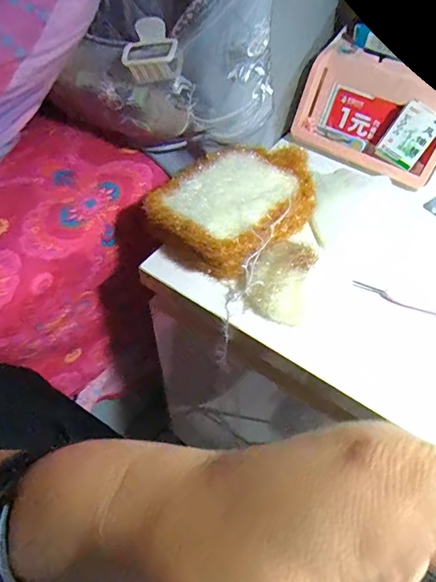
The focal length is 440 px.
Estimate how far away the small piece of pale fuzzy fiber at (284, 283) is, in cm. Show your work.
Endpoints: (289, 241), (266, 319)
Real size ≈ 6.7 cm
Size in the image = √((289 - 266)² + (319 - 241)²) = 81 px
Depth = focal length × real size / size in the image = 440 × 6.7 / 81 = 36.4 cm
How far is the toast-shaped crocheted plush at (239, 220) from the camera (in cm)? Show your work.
Endpoints: (164, 244), (306, 153)
Real size ≈ 15.7 cm
Size in the image = √((306 - 164)² + (244 - 153)²) = 169 px
Depth = focal length × real size / size in the image = 440 × 15.7 / 169 = 40.9 cm
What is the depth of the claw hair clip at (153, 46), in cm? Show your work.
Endpoints: (149, 16), (149, 83)
Real size ≈ 5.9 cm
Size in the image = 83 - 16 = 67 px
Depth = focal length × real size / size in the image = 440 × 5.9 / 67 = 38.7 cm
